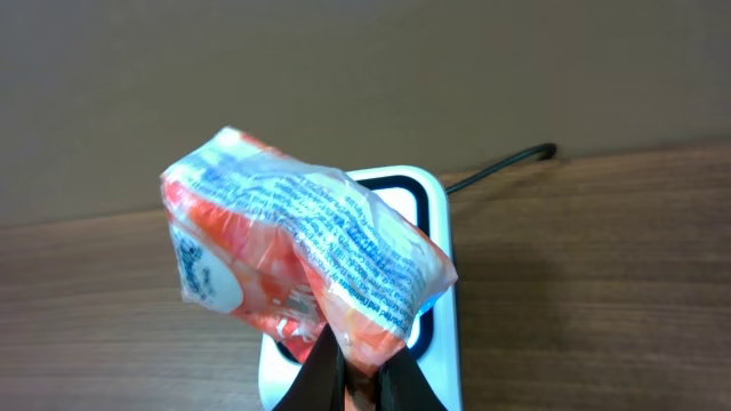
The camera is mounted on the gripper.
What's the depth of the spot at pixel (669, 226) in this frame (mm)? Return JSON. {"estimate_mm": 213}
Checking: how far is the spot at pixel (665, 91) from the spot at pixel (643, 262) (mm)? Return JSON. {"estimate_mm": 102}
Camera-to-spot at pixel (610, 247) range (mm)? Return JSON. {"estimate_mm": 217}
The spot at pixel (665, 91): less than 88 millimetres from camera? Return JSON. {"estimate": false}
